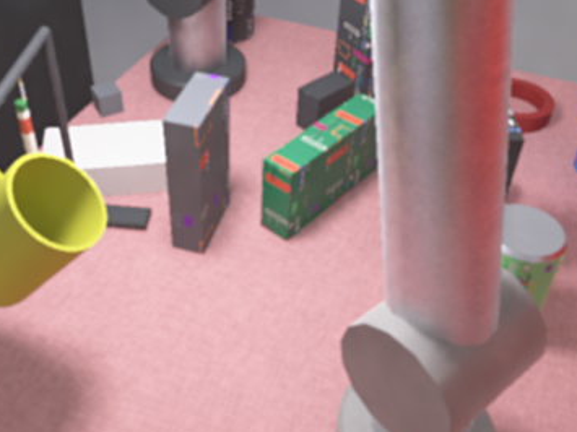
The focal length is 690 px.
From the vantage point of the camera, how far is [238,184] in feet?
2.721

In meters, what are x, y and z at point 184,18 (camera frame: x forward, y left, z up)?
(0.886, 0.137, 0.260)

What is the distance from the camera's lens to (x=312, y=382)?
63.4 centimetres

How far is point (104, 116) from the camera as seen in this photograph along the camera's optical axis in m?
0.916

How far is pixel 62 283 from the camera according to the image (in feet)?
2.299

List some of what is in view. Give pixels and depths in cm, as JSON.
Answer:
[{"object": "mug", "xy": [5, 244], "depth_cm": 48.8}, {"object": "box", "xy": [197, 161], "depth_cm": 65.4}, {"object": "block", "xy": [108, 99], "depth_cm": 90.3}]

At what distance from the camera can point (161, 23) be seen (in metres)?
2.811

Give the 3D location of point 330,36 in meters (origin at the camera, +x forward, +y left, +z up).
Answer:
(1.111, -0.068, 0.291)

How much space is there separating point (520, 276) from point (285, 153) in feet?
0.840

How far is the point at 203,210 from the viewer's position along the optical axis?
703 mm

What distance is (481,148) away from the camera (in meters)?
0.379

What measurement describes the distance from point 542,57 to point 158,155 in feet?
7.565

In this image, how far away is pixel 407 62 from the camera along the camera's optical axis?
0.357m
